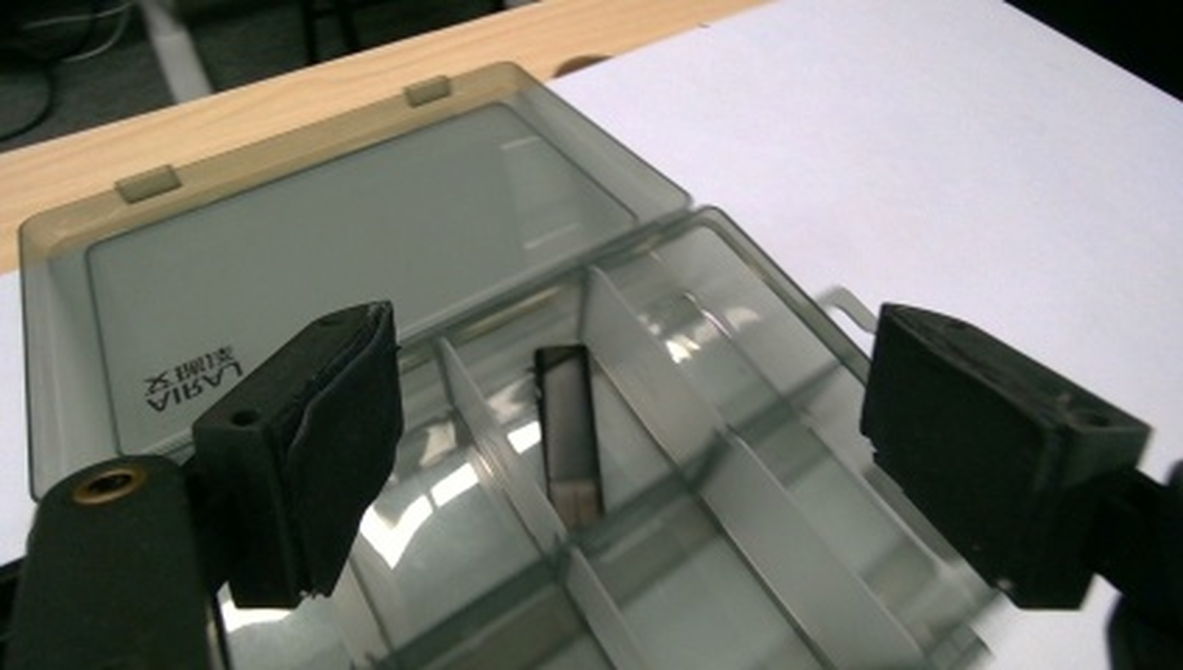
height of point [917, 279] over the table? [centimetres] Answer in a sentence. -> It's 0.0 centimeters up.
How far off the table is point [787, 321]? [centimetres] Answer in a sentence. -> Its height is 3.3 centimeters.
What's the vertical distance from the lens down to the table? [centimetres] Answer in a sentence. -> It's 18.0 centimeters up.
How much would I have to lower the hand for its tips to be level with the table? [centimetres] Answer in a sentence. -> I'd estimate 8.2 centimeters.
